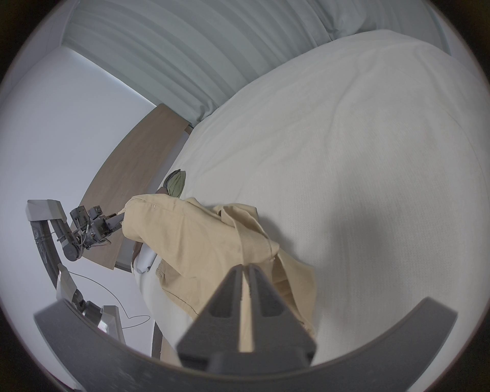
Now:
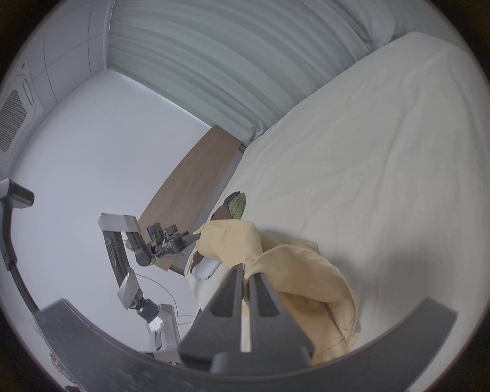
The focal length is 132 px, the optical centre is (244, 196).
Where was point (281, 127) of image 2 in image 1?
[229, 104]
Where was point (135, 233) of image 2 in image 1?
[59, 221]
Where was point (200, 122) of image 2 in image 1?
[145, 101]
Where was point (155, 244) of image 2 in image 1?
[81, 233]
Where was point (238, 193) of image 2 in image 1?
[178, 171]
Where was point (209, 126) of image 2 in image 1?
[154, 105]
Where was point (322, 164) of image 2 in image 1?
[264, 126]
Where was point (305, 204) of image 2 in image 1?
[243, 167]
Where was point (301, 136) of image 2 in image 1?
[246, 107]
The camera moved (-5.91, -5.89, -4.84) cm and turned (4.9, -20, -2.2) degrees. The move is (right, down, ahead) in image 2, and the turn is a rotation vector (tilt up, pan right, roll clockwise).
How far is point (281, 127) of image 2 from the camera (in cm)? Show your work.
Same point in image 1: (229, 104)
Lens distortion: too large to triangulate
Depth ≈ 90.0 cm
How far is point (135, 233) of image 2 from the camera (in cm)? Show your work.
Same point in image 1: (59, 221)
Lens distortion: too large to triangulate
Depth ≈ 37.6 cm
